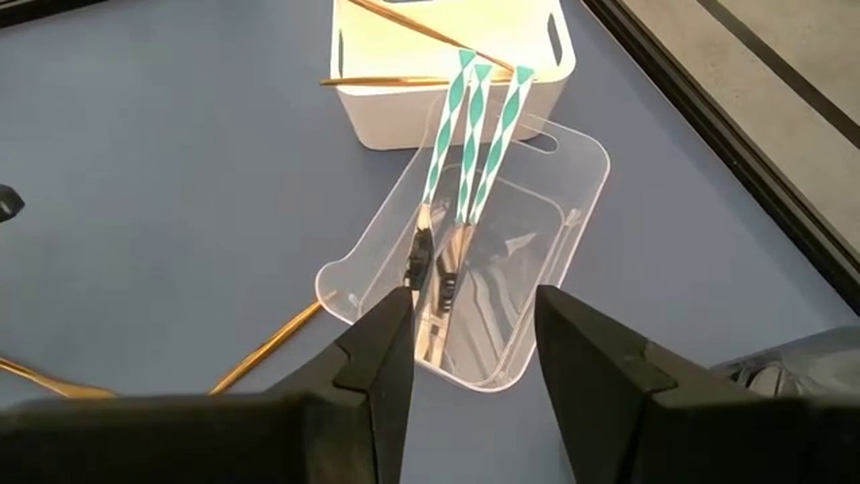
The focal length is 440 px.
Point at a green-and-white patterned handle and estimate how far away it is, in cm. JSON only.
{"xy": [524, 75], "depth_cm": 31.5}
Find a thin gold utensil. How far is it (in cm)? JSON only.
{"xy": [73, 390], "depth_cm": 32.5}
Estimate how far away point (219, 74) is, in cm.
46.2
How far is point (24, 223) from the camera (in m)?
0.390
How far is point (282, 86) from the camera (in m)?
0.451
